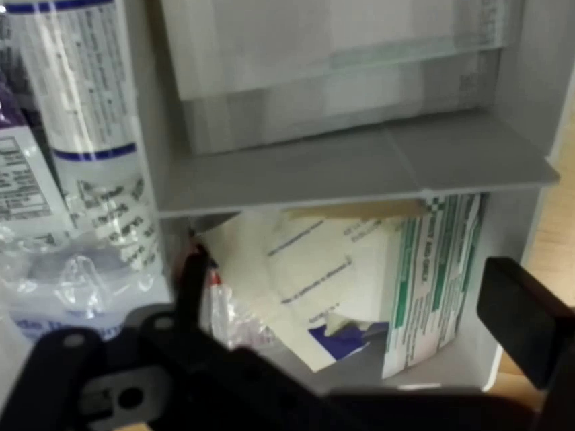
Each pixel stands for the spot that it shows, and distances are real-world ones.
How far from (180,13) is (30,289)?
0.381 ft

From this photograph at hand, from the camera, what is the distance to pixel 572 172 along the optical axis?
0.620 ft

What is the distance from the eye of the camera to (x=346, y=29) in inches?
5.16

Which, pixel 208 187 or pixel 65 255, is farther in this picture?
pixel 65 255

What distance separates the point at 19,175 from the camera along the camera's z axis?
0.509 ft

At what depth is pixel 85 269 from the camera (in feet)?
0.59

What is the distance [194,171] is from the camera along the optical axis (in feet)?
0.46

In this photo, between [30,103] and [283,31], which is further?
[30,103]

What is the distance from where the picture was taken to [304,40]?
5.14 inches

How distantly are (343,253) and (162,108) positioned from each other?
0.07 m

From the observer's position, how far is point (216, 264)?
6.06 inches

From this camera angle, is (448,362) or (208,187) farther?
(448,362)

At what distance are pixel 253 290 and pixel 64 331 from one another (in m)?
0.07

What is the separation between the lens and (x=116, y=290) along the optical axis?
18.6 centimetres

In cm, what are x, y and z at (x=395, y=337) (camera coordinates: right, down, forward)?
(3.8, 4.3, 17.7)

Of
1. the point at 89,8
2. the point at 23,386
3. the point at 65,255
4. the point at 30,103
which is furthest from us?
the point at 65,255

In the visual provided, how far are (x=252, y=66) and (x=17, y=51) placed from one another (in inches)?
2.80

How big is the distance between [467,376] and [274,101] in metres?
0.12

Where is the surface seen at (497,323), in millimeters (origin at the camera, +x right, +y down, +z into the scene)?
(63, 33, 153)

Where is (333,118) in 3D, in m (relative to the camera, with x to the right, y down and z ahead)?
(0.014, -0.030, 0.151)

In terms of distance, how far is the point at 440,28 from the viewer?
0.450ft

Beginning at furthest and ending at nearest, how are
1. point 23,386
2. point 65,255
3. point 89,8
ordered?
point 65,255 → point 89,8 → point 23,386

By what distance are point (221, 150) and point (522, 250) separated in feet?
0.32
